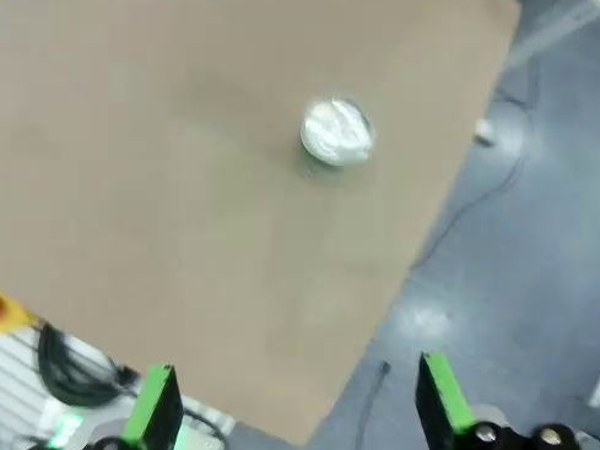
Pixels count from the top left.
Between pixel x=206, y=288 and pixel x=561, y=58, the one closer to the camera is pixel x=206, y=288.
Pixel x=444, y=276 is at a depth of 1.4 m.
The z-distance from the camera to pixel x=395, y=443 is 1.4 m.
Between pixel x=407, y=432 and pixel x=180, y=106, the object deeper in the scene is pixel x=407, y=432.
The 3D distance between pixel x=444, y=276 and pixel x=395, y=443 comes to 0.6 m.
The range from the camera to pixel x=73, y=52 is 0.4 m.
